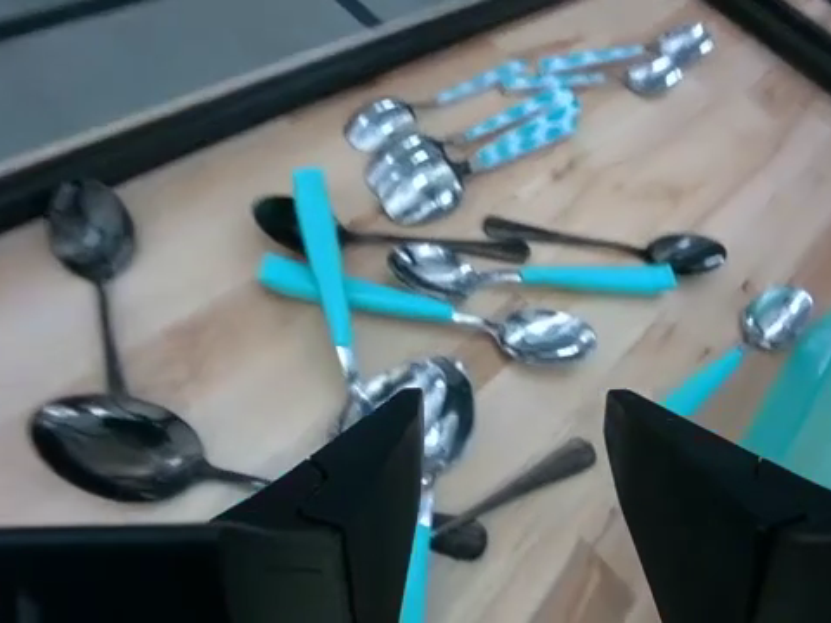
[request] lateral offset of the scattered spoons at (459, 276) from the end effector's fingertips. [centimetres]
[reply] left 1.4
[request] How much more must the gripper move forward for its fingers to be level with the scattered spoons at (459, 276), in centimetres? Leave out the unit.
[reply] 22.5
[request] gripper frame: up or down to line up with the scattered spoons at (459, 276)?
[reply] down
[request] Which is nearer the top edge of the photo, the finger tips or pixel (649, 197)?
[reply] pixel (649, 197)
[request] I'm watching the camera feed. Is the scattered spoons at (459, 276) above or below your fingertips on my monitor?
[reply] above
